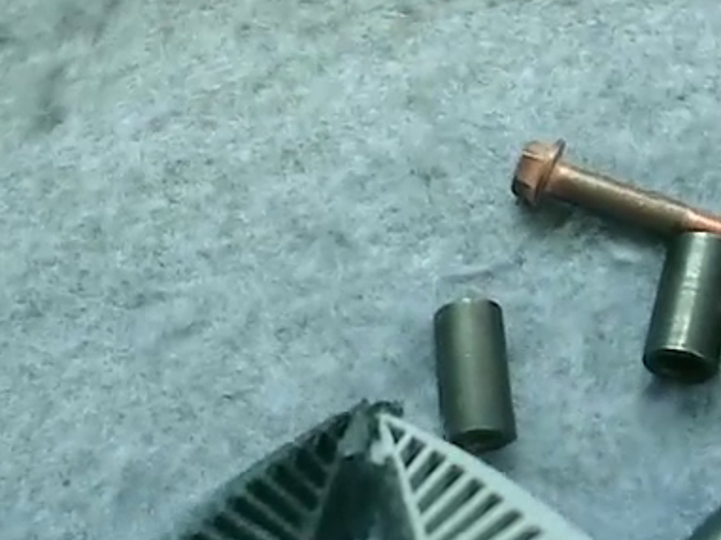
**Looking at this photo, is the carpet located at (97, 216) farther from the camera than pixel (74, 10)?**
no

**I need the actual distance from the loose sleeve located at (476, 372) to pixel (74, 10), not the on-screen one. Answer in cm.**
20.0 cm

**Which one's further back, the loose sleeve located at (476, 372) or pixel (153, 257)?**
pixel (153, 257)

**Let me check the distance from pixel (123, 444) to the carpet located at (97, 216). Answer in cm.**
7.4 cm

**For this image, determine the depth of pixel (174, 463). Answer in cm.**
21.8 cm

